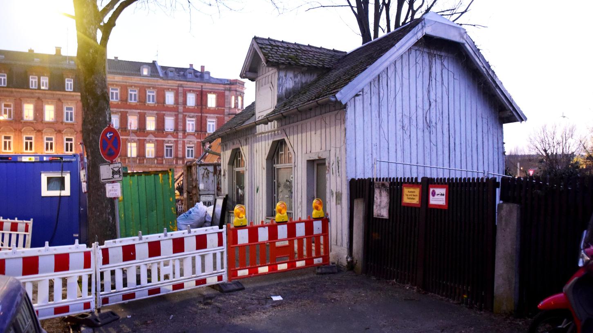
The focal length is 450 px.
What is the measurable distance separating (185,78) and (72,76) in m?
13.0

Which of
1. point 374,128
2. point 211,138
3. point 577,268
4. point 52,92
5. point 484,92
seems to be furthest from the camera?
point 52,92

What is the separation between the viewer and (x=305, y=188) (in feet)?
35.1

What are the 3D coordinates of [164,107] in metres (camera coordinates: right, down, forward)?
(-15.77, -7.03, 54.00)

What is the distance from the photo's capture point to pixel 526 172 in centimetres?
2184

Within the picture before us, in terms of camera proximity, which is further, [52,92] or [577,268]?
[52,92]

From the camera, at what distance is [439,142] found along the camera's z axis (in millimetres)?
10586

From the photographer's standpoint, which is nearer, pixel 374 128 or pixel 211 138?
pixel 374 128

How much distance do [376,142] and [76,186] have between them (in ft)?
23.4

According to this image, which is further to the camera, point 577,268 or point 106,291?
point 106,291

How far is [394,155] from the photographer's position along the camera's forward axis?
984 cm

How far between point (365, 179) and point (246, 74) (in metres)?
6.43

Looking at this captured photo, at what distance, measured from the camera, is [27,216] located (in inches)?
415

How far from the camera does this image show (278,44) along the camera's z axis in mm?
12891

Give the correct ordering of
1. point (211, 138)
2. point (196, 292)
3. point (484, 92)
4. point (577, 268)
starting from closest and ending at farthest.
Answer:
point (577, 268), point (196, 292), point (484, 92), point (211, 138)

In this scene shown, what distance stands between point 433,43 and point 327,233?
5.12m

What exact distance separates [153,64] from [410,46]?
51.7 metres

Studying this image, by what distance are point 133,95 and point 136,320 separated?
50839mm

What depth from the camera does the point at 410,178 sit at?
309 inches

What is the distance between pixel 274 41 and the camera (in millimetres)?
13031

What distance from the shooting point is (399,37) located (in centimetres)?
1040

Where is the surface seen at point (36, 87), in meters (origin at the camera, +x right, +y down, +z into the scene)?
(-29.43, -9.00, 51.03)

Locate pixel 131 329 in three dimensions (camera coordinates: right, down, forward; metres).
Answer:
(-2.14, 2.13, 5.87)
